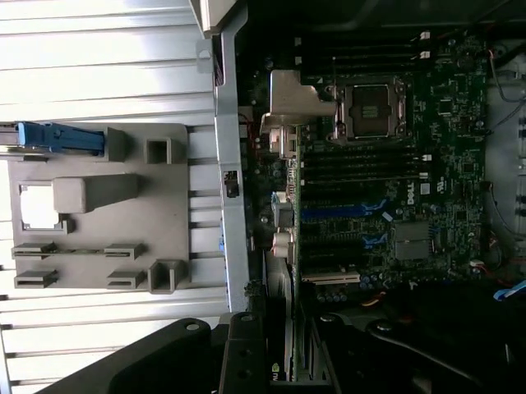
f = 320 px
> What's the depth of the CPU socket in this frame? Tell me briefly.
About 37.5 cm from the camera.
> is the CPU socket thinner than 5 cm across
(yes/no)
no
